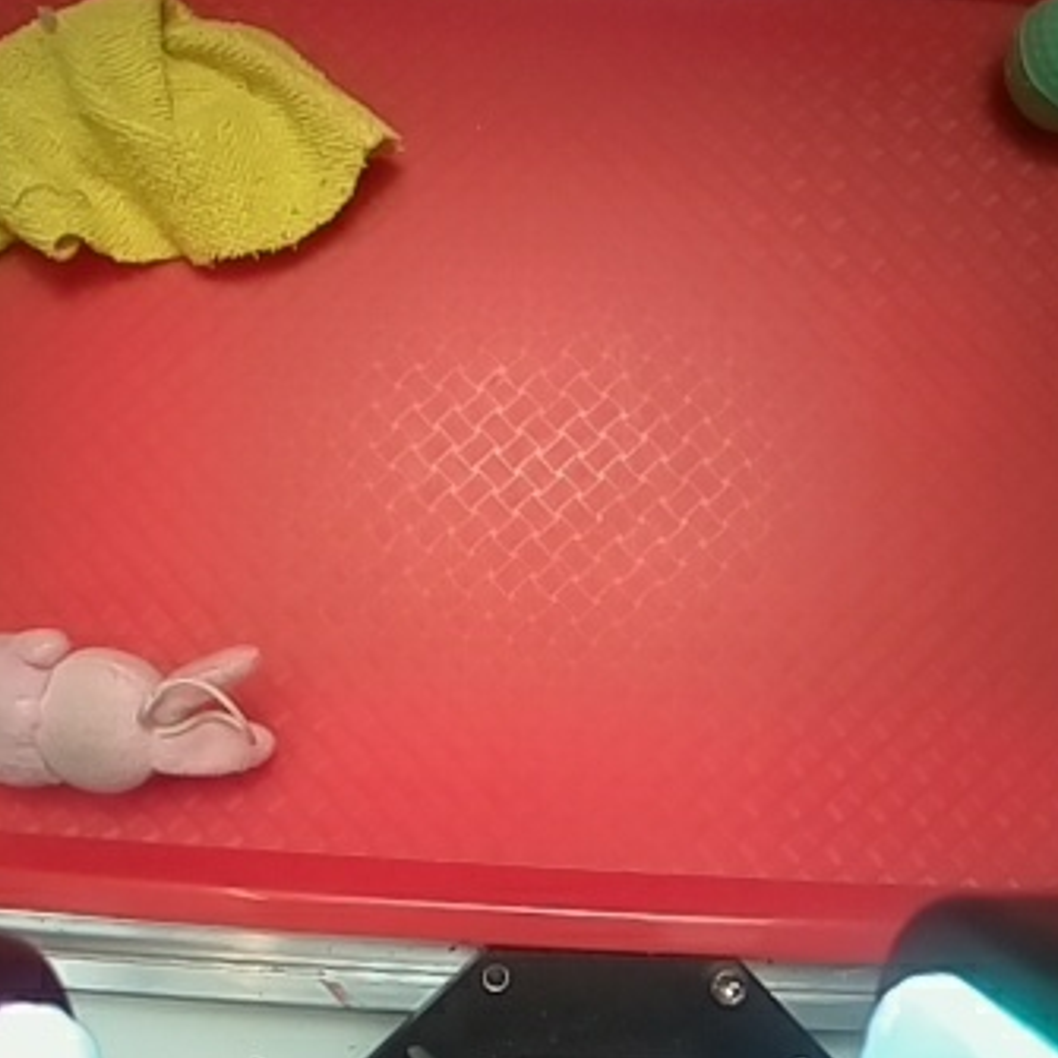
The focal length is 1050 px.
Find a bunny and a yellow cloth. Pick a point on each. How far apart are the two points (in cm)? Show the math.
Bunny: pixel (86, 709), depth ≈ 26.3 cm
Yellow cloth: pixel (102, 143), depth ≈ 29.1 cm
Offset in the image plane ≈ 15.8 cm
Depth offset = 29.1 - 26.3 = 2.8 cm
Straight-line distance = √(offset in the image plane² + depth offset²) = √(15.8² + 2.8²) = 16.0 cm
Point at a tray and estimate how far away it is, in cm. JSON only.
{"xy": [750, 481], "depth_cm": 29.3}
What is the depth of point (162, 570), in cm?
30.0
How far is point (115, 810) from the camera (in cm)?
29.4
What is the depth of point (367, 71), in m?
0.310
